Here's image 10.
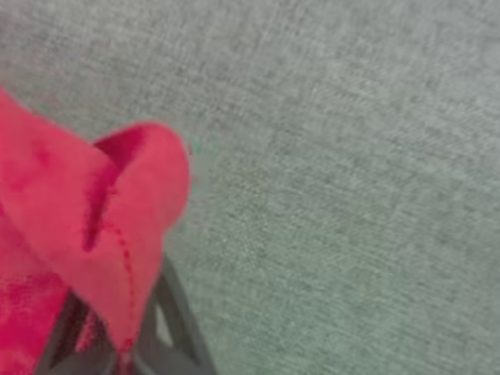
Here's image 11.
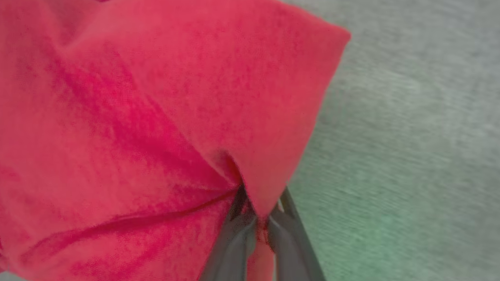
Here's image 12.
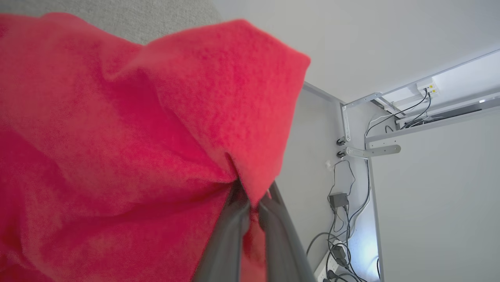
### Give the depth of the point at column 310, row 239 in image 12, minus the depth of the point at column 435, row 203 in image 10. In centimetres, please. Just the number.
60.4

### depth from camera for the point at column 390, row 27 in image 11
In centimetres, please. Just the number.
11.2

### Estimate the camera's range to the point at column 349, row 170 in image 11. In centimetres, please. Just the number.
11.6

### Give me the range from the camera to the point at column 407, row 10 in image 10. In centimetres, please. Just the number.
14.5

